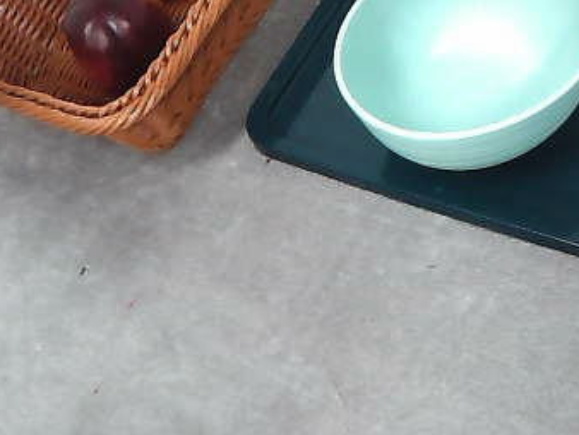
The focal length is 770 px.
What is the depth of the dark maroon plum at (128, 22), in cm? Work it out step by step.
Physical size ≈ 5.9 cm
Edge pixels: (76, 57), (160, 1)
Size in pixels = sqrt((160 - 76)^2 + (57 - 1)^2) = 101 px
Distance from the camera = focal length * physical size / size in pixels = 770 * 5.9 / 101 = 45.0 cm
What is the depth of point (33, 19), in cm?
52.4
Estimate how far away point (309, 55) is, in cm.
45.5
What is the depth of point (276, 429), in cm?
35.4
